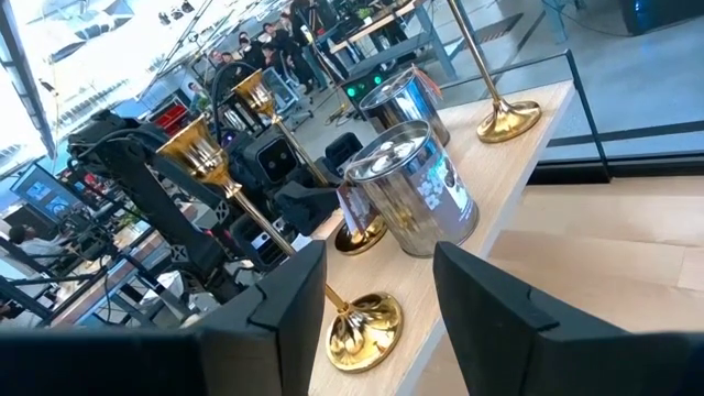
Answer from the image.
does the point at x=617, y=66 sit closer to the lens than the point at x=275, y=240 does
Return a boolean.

False

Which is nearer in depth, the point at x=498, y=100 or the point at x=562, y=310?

The point at x=562, y=310

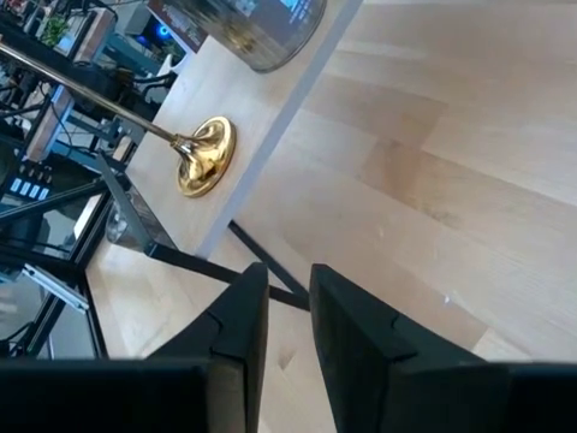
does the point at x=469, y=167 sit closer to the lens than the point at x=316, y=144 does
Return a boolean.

True

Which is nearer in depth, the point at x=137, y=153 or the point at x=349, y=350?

The point at x=349, y=350

